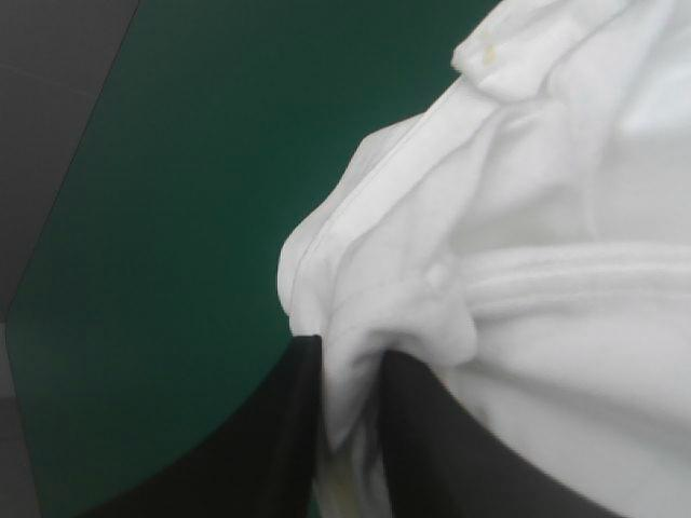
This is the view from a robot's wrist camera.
Judging by eye, the surface at (165, 128) is 37.0 centimetres from the camera.
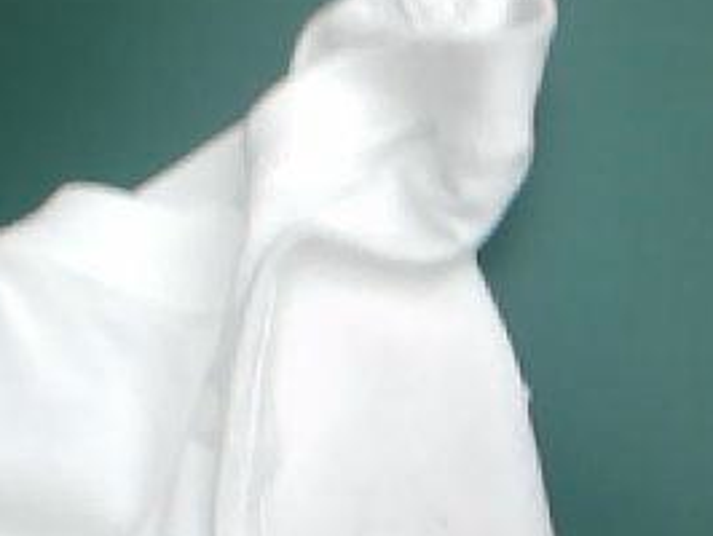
Judging by eye, the surface at (288, 534) is 25.0 centimetres from the camera.
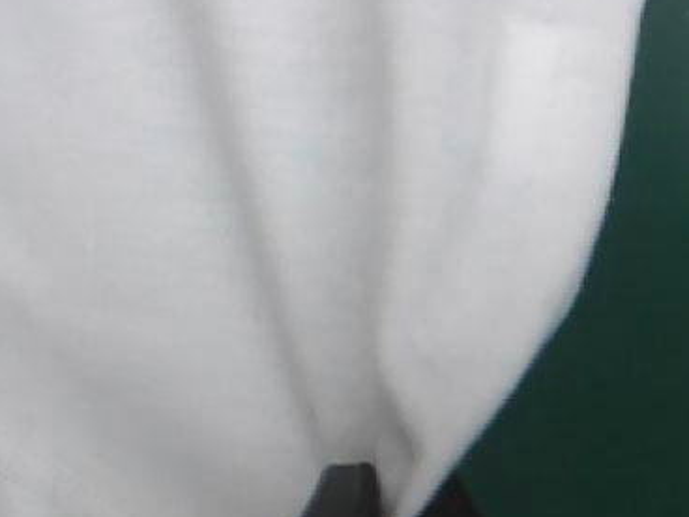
Judging by eye, the surface at (173, 347) is 17.8 centimetres from the camera.
